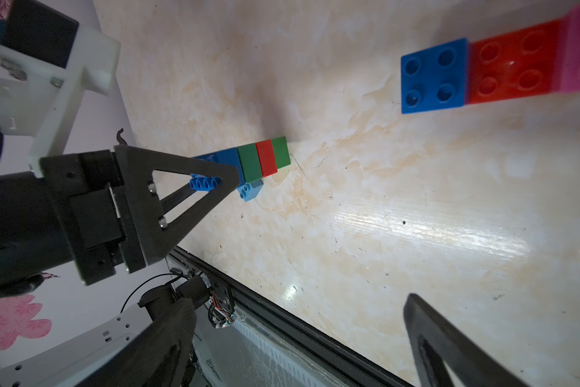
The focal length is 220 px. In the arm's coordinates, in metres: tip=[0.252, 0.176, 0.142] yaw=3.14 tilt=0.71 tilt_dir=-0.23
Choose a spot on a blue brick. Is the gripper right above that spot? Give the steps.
Blue brick: at (433, 69)
Where the gripper would land: (397, 209)
Offset right in the image ≈ 0.019 m
Offset up in the image ≈ 0.098 m
Image right, in the arm's axes = (cos(yaw), sin(yaw)) = (cos(3.14), sin(3.14)) = (-1.000, 0.002)
Image up, in the arm's axes = (-sin(yaw), cos(yaw)) = (-0.002, -1.000)
Move = offset right × image right + offset up × image up = 0.019 × (-1.000, 0.002) + 0.098 × (-0.002, -1.000) = (-0.019, -0.098) m
Goal = tip + move = (0.252, 0.176) + (-0.019, -0.098) = (0.233, 0.078) m
Distance to move = √((-0.019)² + (-0.098)²) = 0.100 m
Lined up (within 0.02 m)? 0.100 ≥ 0.02, so no
